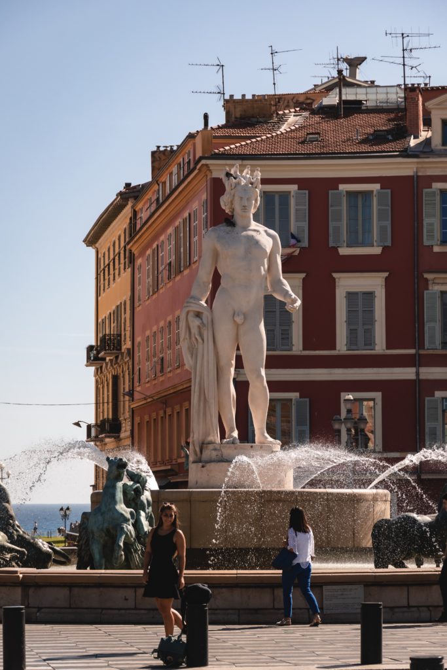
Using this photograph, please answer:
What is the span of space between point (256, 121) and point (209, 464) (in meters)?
37.8

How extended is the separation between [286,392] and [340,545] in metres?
29.8

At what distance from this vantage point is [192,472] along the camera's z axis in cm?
1955

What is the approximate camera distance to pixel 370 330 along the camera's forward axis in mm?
48906

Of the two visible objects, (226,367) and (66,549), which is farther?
(66,549)

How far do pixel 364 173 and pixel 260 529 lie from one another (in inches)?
1262

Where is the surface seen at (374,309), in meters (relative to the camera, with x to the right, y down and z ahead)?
(4.60, -0.79, 48.97)

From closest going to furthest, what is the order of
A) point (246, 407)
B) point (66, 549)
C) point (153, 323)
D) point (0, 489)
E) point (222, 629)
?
point (222, 629) < point (0, 489) < point (66, 549) < point (246, 407) < point (153, 323)

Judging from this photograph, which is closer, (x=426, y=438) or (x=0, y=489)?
(x=0, y=489)

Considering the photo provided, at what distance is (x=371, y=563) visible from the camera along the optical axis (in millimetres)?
18984

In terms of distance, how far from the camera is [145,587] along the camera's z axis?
44.1ft

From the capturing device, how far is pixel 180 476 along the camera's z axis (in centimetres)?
5278

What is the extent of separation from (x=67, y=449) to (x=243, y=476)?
4.22m

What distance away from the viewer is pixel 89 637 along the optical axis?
14.1m

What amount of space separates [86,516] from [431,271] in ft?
106

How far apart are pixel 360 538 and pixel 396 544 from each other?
879mm

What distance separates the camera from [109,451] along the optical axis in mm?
69188

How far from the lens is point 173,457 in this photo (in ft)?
184

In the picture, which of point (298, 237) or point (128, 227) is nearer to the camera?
point (298, 237)

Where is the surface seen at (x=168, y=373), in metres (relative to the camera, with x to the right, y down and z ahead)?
(-2.00, 1.42, 58.41)

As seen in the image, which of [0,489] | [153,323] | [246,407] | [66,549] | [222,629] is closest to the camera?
[222,629]

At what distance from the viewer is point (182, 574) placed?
524 inches

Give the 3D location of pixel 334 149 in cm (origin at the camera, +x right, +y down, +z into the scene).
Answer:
(343, -575, 4969)
